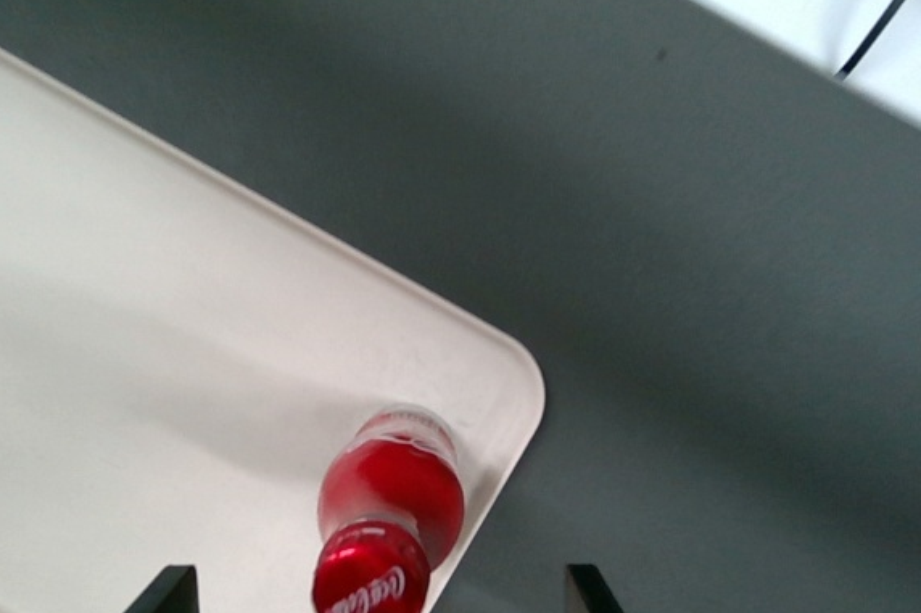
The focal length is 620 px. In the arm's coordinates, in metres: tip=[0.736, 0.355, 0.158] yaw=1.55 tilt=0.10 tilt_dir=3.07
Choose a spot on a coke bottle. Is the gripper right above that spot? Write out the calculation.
Coke bottle: at (384, 533)
Where the gripper would land: (374, 575)
Gap right in the image ≈ 0.003 m
Gap up in the image ≈ 0.009 m
Image right, in the arm's axes = (cos(yaw), sin(yaw)) = (cos(1.55), sin(1.55)) = (0.021, 1.000)
Image up, in the arm's axes = (-sin(yaw), cos(yaw)) = (-1.000, 0.021)
Move = gap right * image right + gap up * image up = 0.003 * (0.021, 1.000) + 0.009 * (-1.000, 0.021) = (-0.009, 0.003) m
Goal = tip + move = (0.736, 0.355) + (-0.009, 0.003) = (0.727, 0.358) m
Distance to move = sqrt((-0.009)^2 + 0.003^2) = 0.009 m
Lined up (within 0.02 m)? 0.009 < 0.02, so yes
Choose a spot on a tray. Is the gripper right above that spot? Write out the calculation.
Tray: at (84, 332)
Where the gripper would land: (374, 575)
Gap right in the image ≈ -0.162 m
Gap up in the image ≈ 0.069 m
Image right, in the arm's axes = (cos(yaw), sin(yaw)) = (cos(1.55), sin(1.55)) = (0.021, 1.000)
Image up, in the arm's axes = (-sin(yaw), cos(yaw)) = (-1.000, 0.021)
Move = gap right * image right + gap up * image up = -0.162 * (0.021, 1.000) + 0.069 * (-1.000, 0.021) = (-0.072, -0.161) m
Goal = tip + move = (0.736, 0.355) + (-0.072, -0.161) = (0.664, 0.194) m
Distance to move = sqrt((-0.072)^2 + (-0.161)^2) = 0.176 m
Lined up (within 0.02 m)? 0.176 >= 0.02, so no
